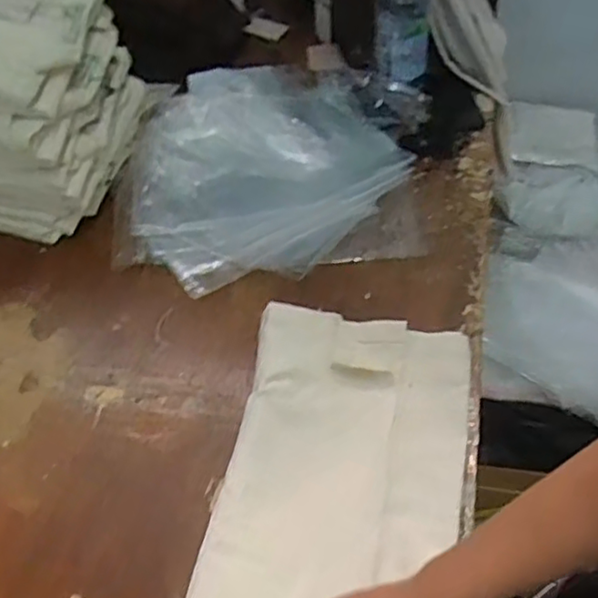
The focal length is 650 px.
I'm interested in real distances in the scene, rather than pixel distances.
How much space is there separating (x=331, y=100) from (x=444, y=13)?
0.250 meters

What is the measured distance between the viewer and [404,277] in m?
0.890

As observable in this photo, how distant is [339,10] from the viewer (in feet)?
3.903

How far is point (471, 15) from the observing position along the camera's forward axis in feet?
3.719

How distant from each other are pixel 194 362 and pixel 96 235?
25.9 centimetres

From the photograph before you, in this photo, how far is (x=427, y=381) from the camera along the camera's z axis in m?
0.747

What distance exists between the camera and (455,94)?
1.141 meters

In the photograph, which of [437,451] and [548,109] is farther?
[548,109]

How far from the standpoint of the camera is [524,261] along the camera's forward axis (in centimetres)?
141.2

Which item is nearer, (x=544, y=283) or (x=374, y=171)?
(x=374, y=171)

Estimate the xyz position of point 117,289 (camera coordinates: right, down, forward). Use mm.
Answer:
(-233, -7, 877)

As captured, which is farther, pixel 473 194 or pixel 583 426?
pixel 583 426

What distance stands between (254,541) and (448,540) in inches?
7.72

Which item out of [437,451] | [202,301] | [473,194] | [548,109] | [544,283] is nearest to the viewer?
[437,451]

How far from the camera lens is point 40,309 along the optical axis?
85.9cm

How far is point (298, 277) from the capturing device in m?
0.882

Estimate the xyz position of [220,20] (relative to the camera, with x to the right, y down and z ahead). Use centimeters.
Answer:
(-12.9, -47.1, 121.0)

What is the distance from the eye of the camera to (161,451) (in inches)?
28.54

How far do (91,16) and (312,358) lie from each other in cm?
52.7

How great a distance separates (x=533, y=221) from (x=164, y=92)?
2.644 feet

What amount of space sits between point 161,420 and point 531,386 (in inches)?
28.61

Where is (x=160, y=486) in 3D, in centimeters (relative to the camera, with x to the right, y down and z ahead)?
(-14.8, 20.4, 69.7)

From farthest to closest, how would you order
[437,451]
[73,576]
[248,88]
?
[248,88] > [437,451] > [73,576]
